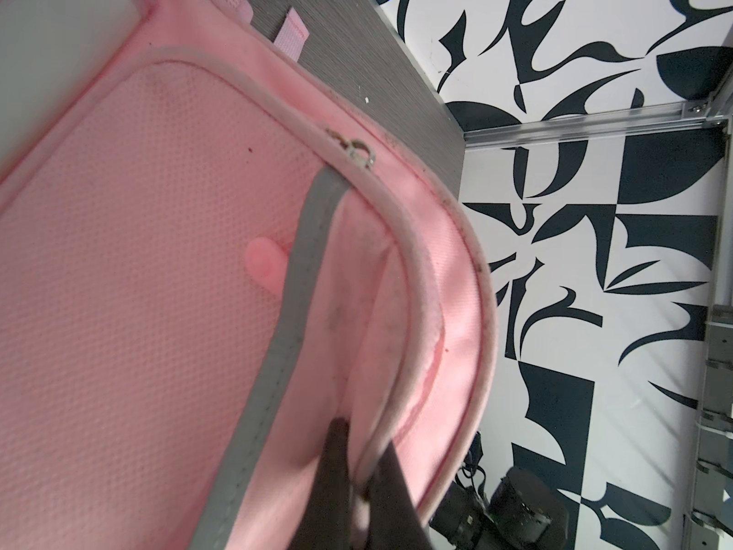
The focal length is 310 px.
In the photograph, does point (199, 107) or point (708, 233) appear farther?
point (708, 233)

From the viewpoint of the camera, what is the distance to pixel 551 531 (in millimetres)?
347

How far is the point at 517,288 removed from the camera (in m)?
0.70

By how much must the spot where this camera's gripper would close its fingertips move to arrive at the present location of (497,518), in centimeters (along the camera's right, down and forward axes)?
(15.3, 21.2, 27.2)

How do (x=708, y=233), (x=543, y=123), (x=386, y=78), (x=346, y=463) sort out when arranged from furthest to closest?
1. (x=543, y=123)
2. (x=708, y=233)
3. (x=386, y=78)
4. (x=346, y=463)

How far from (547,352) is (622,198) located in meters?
0.32

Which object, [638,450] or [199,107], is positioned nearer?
[199,107]

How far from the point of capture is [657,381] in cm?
57.4

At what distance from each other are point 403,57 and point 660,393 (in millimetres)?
693

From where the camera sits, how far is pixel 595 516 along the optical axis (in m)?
0.61

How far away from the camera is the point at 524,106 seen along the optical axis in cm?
63.4

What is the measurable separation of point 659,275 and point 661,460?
11.88 inches

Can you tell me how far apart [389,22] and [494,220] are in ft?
1.50

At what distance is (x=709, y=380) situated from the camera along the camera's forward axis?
0.52 m

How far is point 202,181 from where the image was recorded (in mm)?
87

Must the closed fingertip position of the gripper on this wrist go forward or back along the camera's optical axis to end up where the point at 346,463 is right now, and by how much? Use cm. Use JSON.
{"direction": "back", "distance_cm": 2.1}

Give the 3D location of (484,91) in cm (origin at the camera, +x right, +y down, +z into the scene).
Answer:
(22.8, -33.5, 59.9)

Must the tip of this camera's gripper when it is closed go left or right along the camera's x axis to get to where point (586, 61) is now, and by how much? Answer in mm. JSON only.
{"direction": "right", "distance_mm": 357}

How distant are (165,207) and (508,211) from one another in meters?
0.75

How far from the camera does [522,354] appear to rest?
69.2 centimetres

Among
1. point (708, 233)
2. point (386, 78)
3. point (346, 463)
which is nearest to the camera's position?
point (346, 463)

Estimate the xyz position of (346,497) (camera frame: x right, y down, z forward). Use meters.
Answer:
(-0.004, 0.043, 0.066)

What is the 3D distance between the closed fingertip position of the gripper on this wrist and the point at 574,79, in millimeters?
687

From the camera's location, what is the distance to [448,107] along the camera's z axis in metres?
0.66

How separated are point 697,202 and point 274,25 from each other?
2.393 ft

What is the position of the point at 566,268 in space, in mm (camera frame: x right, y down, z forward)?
(413, -14, 658)

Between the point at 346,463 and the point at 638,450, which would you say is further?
the point at 638,450
